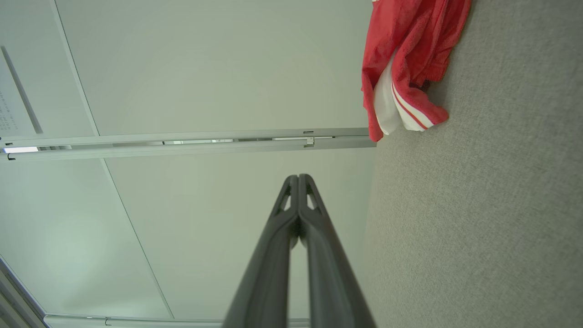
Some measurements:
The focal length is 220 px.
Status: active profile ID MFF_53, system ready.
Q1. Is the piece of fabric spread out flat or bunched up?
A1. It is bunched up.

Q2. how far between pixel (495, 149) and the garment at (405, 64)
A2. Straight line: 0.107 m.

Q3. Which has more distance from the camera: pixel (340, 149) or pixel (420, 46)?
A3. My answer is pixel (340, 149).

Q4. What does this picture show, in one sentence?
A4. It shows a gripper's view of a red and white piece of clothing on a grey surface beside pale panels.

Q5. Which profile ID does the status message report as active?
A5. The active profile ID is MFF_53.

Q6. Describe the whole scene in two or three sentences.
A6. A red garment with white parts lies on a plain grey surface, with large pale panels beyond it. The dark jaws of a gripper reach into the view from the bottom edge. The scene appears turned on its side.

